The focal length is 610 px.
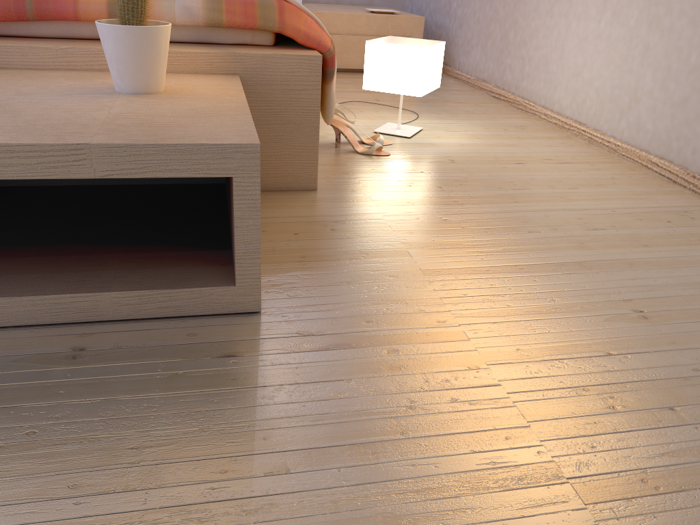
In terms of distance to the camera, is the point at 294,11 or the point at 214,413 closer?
the point at 214,413

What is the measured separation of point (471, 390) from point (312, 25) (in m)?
1.11

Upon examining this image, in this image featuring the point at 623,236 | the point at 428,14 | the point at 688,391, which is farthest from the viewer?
the point at 428,14

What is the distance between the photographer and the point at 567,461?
786 mm

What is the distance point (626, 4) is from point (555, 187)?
86 cm

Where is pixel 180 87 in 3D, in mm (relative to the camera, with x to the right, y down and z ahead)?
(-367, -381, 1317)

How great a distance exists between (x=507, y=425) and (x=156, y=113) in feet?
2.57

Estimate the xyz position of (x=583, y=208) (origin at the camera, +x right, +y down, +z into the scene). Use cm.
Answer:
(65, -15, 168)

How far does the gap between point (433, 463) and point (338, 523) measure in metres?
0.15

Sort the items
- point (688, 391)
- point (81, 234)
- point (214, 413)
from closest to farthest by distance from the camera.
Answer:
1. point (214, 413)
2. point (688, 391)
3. point (81, 234)

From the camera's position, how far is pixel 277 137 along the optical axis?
1.59 metres

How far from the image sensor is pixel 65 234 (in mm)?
1192

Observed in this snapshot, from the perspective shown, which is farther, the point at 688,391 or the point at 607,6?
the point at 607,6

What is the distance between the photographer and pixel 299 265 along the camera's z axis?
49.4 inches

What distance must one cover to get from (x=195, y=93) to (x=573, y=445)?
975 mm

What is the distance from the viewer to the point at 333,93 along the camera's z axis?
5.46 ft

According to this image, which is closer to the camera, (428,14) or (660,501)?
(660,501)

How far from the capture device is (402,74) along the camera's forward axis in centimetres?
214

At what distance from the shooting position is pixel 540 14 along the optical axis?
2723 millimetres

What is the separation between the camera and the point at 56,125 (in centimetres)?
97

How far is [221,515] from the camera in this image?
679mm

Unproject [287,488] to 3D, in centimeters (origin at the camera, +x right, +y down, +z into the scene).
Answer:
(-7, 27, 72)

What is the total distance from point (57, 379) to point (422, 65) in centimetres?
164
